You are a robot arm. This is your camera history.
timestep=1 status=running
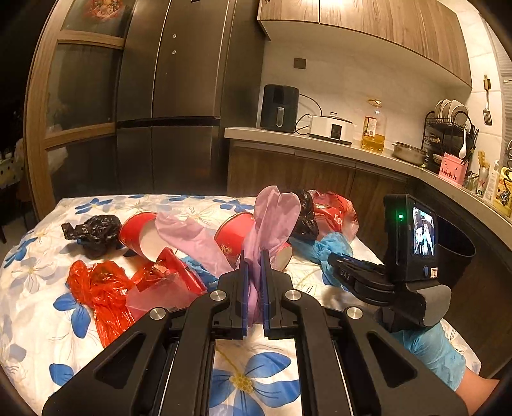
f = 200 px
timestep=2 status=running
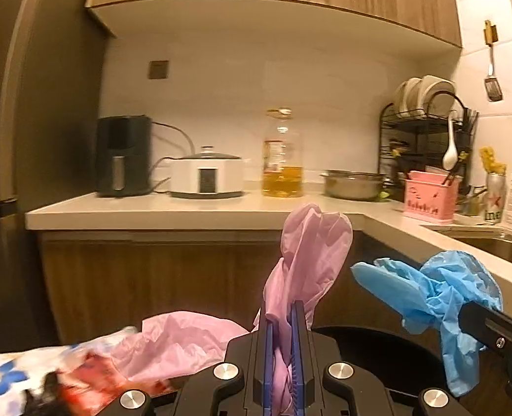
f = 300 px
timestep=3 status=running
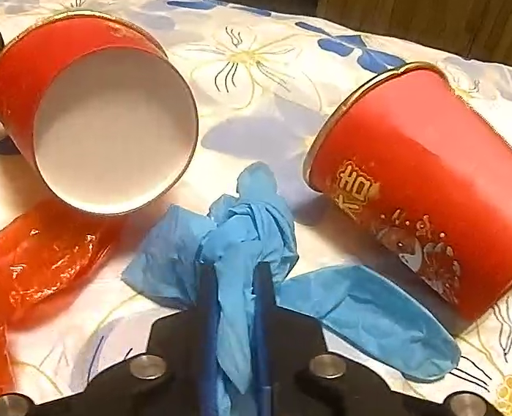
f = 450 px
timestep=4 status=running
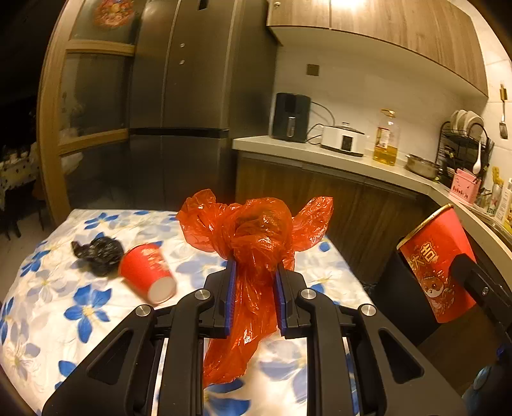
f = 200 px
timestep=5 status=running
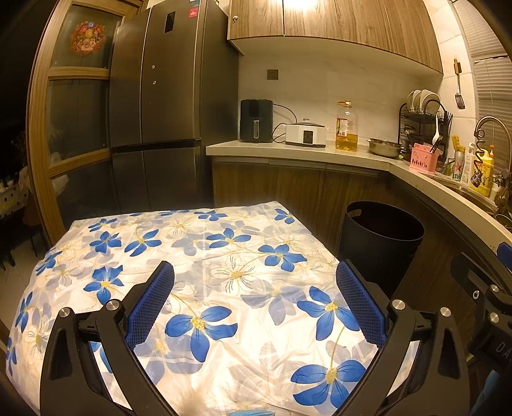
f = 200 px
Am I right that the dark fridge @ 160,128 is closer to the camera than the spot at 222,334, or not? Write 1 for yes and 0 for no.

0

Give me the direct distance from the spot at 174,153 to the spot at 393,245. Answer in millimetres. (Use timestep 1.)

about 938 mm

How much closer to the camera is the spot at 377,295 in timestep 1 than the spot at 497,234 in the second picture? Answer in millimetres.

594 mm

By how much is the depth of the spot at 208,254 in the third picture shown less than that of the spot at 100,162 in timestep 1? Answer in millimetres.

852 mm

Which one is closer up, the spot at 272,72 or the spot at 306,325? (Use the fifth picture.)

the spot at 306,325

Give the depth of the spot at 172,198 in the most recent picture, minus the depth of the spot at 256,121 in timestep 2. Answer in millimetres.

-253 mm

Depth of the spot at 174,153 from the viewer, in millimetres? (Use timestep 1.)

about 870 mm

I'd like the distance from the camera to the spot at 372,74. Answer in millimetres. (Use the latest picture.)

about 1064 mm

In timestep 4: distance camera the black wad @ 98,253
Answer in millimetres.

about 257 mm

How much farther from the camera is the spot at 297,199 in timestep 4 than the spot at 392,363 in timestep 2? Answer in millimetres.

592 mm

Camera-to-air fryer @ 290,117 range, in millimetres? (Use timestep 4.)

about 1037 mm

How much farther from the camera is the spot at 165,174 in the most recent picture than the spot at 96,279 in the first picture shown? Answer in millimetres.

869 mm

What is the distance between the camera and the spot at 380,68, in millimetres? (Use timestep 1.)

about 945 mm

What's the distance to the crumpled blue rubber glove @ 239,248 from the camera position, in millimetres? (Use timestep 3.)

about 120 mm

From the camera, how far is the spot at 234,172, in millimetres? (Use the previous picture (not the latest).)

about 1005 mm

